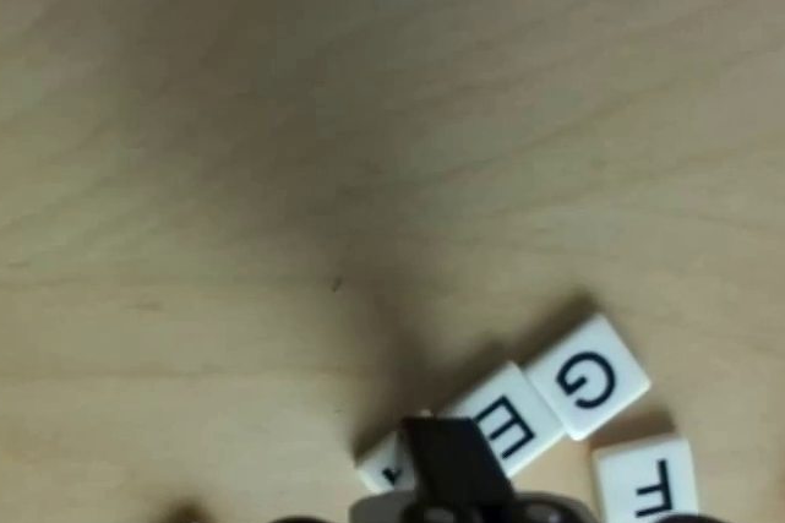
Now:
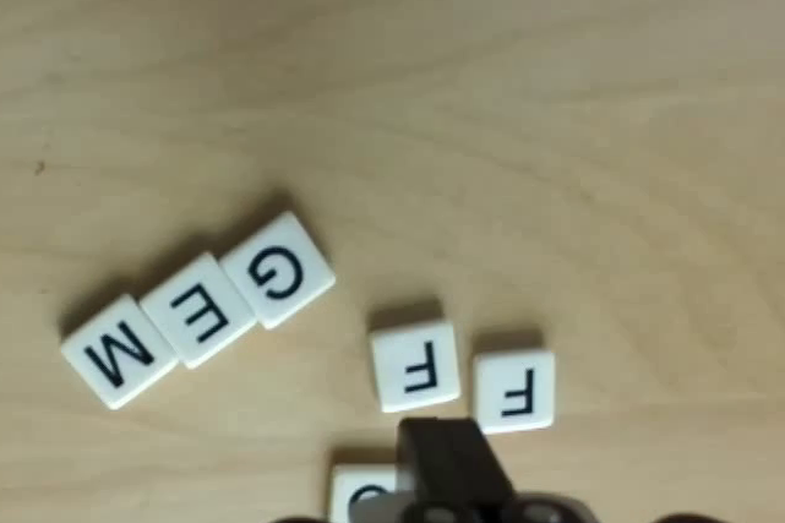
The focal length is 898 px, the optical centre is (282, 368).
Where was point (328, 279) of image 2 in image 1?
[643, 384]
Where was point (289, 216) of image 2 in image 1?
[599, 318]
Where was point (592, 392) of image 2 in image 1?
out of view
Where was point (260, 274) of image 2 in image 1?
[569, 383]
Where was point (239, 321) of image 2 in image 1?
[546, 434]
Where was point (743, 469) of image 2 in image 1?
out of view
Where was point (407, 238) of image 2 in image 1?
[726, 334]
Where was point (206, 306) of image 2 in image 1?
[511, 420]
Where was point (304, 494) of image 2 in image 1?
out of view
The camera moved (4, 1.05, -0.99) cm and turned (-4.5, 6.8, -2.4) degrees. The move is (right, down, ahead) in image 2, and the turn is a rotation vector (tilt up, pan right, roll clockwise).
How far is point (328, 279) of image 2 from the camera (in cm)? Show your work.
In image 1: (643, 384)
Lens distortion: small
With the camera's turn undone = (643, 384) rotated by (4.5, -6.8, 2.4) degrees = (525, 326)
Parallax in x = 525 - 328 = 197 px
Pixels from centre = 525 - 282 = 243 px
Depth = (focal length * move right - pixels from centre * move ahead) / parallax = (898 * 4 - 243 * (-0.99)) / 197 = (3592 - (-240.57)) / 197 = 3832.57 / 197 = 19.5 cm
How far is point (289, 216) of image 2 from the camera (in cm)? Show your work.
In image 1: (599, 318)
Lens distortion: small
With the camera's turn undone = (599, 318) rotated by (4.5, -6.8, 2.4) degrees = (488, 260)
Parallax in x = 488 - 289 = 199 px
Pixels from centre = 488 - 282 = 206 px
Depth = (focal length * move right - pixels from centre * move ahead) / parallax = (898 * 4 - 206 * (-0.99)) / 199 = (3592 - (-203.94)) / 199 = 3795.94 / 199 = 19.1 cm
